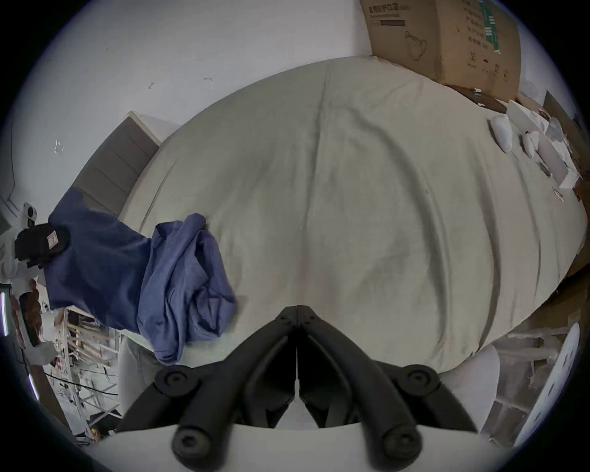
the surface at <394, 158> depth estimate ... 0.189 m
the surface at <348, 324> camera depth ... 0.135 m
3D dist the surface at <348, 324> to the surface at <439, 263> ... 0.103 m
